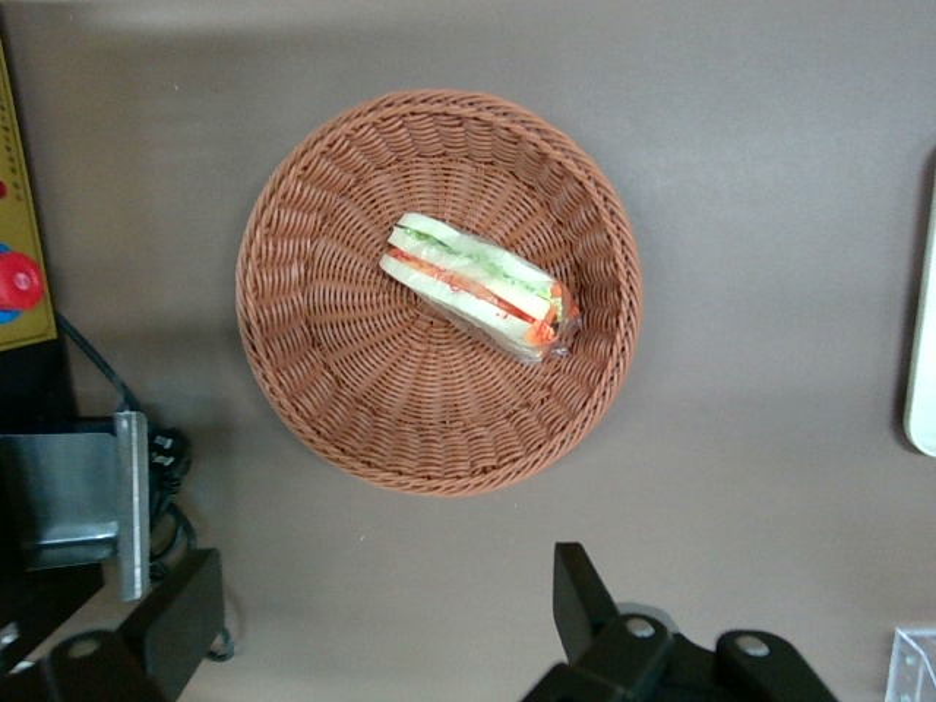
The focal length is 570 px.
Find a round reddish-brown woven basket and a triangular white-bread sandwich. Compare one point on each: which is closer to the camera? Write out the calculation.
Round reddish-brown woven basket: at (404, 401), depth ≈ 47.3 cm
Triangular white-bread sandwich: at (478, 281), depth ≈ 35.5 cm
Compare the depths: 35.5 < 47.3
Closer: triangular white-bread sandwich
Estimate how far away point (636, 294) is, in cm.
40.2
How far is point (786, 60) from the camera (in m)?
0.42
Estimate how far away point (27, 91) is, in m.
0.43
